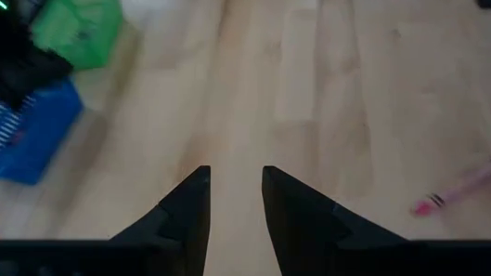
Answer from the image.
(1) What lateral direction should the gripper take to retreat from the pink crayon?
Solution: Left.
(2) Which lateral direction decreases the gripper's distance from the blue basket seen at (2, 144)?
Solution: Left.
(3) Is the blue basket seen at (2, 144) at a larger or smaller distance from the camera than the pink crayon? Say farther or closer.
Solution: Farther.
